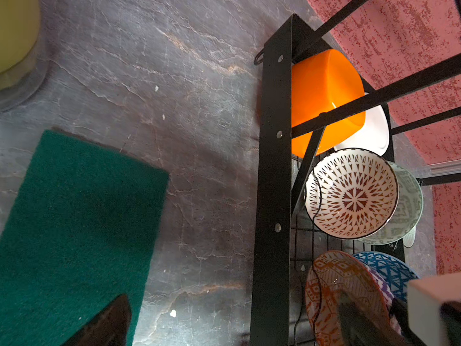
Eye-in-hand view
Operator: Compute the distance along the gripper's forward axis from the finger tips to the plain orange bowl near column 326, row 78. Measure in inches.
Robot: Roughly 7.2 in ahead of the tips.
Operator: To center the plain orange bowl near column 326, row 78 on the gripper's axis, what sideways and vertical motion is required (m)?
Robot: It's 0.101 m right and 0.083 m up in the gripper's frame.
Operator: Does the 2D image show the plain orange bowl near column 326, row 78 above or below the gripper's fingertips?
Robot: In the 2D image, the plain orange bowl near column 326, row 78 is above the gripper's fingertips.
